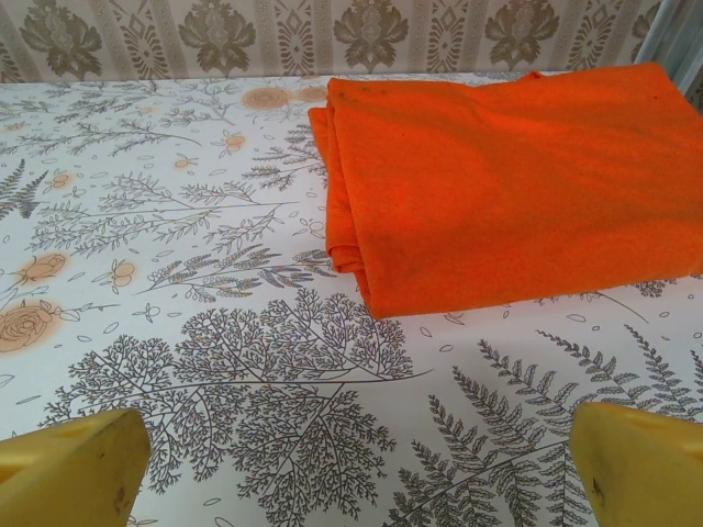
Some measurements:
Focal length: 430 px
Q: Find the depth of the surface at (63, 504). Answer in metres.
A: 0.068 metres
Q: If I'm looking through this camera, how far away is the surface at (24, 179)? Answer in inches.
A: 11.2 inches
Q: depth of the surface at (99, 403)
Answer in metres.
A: 0.179 metres
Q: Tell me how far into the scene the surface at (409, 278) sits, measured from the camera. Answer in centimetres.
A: 19.8 centimetres
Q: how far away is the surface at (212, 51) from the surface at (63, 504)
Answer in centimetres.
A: 41.8 centimetres
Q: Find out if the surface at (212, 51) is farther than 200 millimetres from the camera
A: Yep
